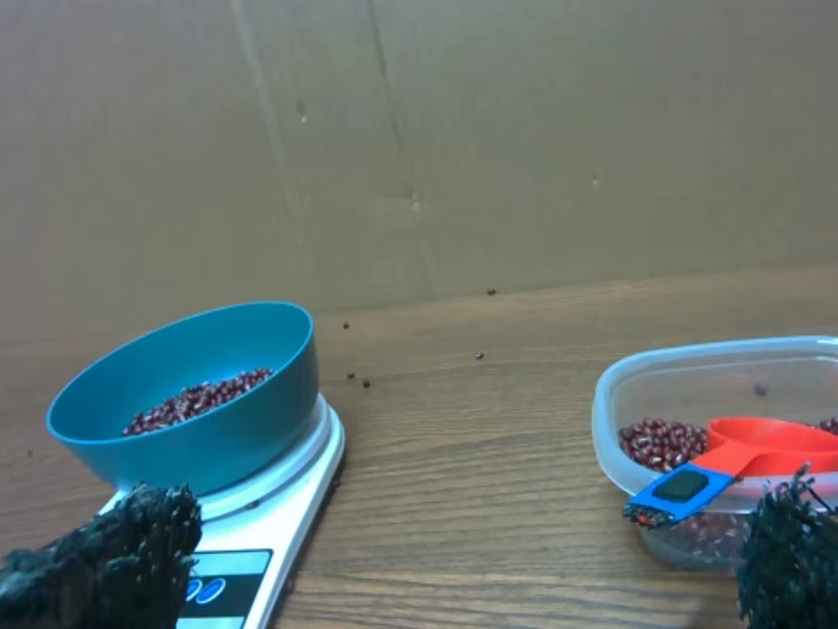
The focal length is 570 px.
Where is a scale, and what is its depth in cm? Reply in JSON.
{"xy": [262, 512], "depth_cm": 34.6}
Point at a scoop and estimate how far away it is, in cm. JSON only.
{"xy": [758, 446], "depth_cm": 26.1}
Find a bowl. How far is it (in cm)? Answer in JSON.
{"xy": [205, 453], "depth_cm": 31.9}
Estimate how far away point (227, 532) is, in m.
0.336
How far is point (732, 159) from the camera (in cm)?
54.7
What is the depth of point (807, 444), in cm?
27.9
